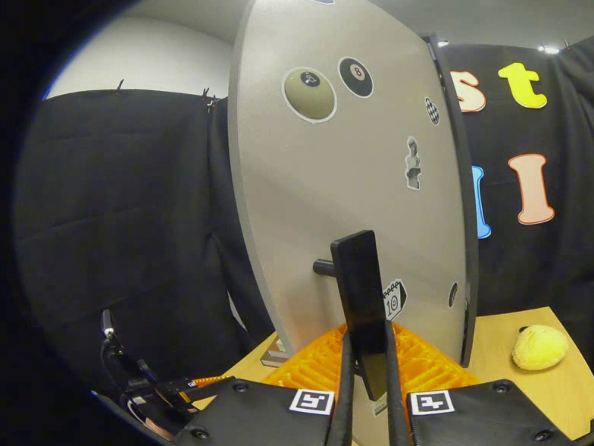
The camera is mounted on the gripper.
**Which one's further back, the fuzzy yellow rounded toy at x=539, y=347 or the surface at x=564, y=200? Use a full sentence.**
Between the fuzzy yellow rounded toy at x=539, y=347 and the surface at x=564, y=200, the one lying at greater depth is the surface at x=564, y=200.

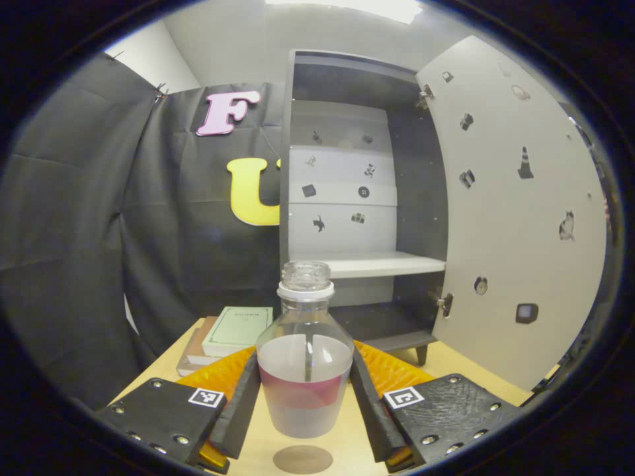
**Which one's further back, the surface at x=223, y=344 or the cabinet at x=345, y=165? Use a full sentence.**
Between the surface at x=223, y=344 and the cabinet at x=345, y=165, the one lying at greater depth is the cabinet at x=345, y=165.

